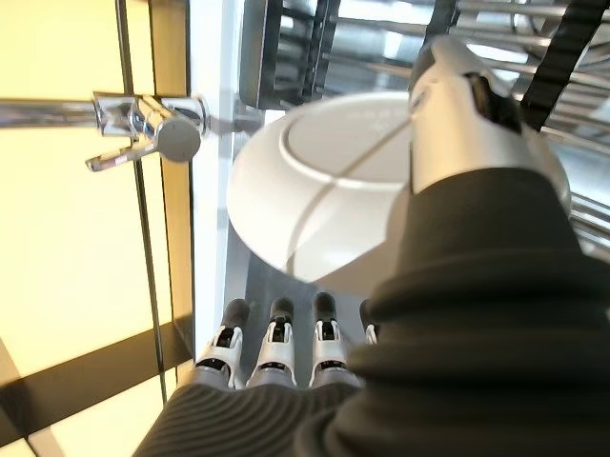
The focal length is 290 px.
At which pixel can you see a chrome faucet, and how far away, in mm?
(152, 134), 241 mm

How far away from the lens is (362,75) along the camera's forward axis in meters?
0.256

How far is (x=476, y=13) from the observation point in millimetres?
183

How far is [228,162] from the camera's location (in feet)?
1.021

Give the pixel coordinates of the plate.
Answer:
(324, 190)

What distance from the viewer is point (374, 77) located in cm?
24.9

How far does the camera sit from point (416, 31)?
21.9 cm

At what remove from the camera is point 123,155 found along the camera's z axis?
230 mm

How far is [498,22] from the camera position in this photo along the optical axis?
177 mm
